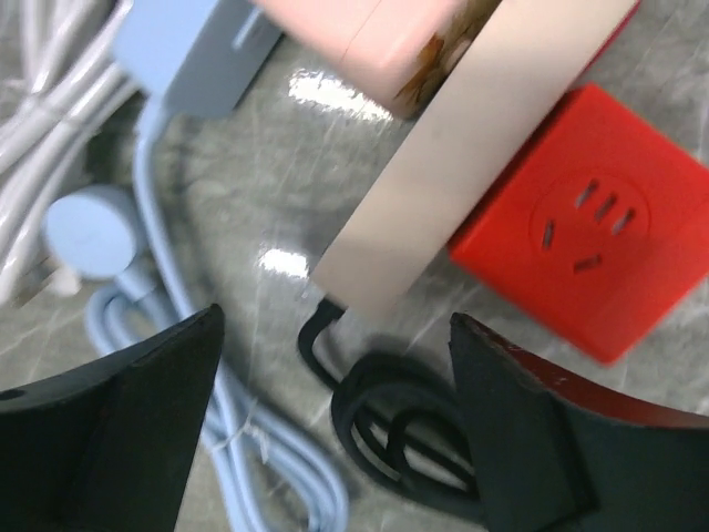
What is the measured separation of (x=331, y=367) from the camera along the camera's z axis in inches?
8.39

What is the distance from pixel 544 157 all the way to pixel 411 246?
0.143ft

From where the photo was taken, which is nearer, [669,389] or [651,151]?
[651,151]

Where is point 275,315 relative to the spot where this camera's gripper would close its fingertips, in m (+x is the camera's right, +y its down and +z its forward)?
(-0.031, 0.005, 0.060)

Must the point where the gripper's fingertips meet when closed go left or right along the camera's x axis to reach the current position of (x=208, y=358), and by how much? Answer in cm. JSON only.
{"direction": "left", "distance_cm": 3.9}

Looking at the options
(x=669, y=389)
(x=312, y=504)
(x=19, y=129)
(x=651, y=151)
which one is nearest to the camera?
(x=651, y=151)

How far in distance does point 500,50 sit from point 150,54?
0.104m

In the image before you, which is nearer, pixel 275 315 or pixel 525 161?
pixel 525 161

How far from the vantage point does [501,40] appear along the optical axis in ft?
0.371

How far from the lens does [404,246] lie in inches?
5.20

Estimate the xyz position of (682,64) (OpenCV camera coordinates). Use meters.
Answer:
(0.118, -0.073, 0.153)

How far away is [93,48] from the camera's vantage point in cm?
15.1

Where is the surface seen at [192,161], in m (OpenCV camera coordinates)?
(-0.072, -0.048, 0.192)

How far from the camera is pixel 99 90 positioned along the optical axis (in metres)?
0.157

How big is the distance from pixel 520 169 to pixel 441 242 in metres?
0.030

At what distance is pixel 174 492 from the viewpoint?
0.109 meters

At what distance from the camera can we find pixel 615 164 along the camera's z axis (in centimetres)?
11.1

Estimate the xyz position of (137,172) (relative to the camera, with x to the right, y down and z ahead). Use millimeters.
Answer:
(-84, -38, 169)

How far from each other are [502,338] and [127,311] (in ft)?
0.505

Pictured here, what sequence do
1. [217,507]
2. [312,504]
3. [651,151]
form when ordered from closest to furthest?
[651,151] < [312,504] < [217,507]

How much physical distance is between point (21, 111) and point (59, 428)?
146 millimetres

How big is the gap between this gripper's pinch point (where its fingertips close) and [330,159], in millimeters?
72

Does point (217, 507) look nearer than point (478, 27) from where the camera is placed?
No

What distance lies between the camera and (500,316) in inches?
7.55

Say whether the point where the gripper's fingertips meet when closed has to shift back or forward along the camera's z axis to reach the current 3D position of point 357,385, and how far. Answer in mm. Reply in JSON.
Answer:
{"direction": "forward", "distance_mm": 34}

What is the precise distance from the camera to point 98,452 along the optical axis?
0.076m

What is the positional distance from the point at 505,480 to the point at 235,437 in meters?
0.142
